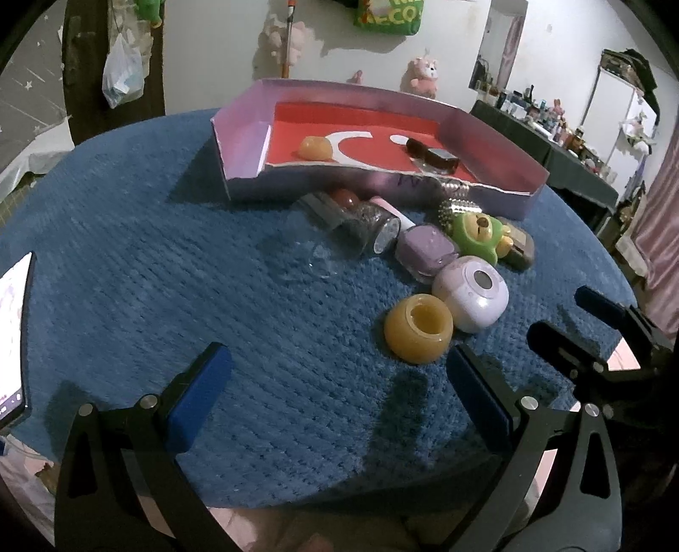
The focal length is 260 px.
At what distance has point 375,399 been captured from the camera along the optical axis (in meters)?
0.110

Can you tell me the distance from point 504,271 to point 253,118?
32.7 cm

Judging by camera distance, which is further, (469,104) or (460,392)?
(469,104)

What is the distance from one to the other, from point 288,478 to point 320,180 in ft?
0.578

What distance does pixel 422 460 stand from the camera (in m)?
0.091

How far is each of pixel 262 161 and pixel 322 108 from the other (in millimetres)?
153

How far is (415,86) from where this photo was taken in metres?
1.089

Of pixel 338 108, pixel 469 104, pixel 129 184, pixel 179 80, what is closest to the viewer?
pixel 129 184

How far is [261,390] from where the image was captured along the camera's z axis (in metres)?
0.105

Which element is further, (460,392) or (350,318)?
(350,318)

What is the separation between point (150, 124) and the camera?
0.326 metres

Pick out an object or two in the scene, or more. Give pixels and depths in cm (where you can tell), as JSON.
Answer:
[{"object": "phone", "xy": [11, 336]}, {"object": "red floor", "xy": [284, 133], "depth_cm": 29.8}, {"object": "lilac round case", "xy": [470, 292], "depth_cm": 13.0}, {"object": "dark bottle", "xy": [433, 157], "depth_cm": 27.0}, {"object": "orange ring", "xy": [419, 327]}, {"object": "green toy", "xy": [477, 233], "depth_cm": 16.2}]

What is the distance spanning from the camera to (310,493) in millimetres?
78

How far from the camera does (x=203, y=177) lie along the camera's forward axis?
0.210 metres

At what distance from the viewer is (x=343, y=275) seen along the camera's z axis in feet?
0.511

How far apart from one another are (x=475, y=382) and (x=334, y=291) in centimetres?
9.0

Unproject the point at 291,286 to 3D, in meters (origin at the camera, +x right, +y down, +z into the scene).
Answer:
(-0.026, 0.009, 0.145)

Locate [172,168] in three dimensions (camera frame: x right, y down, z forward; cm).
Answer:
(-17.1, -10.8, 21.9)
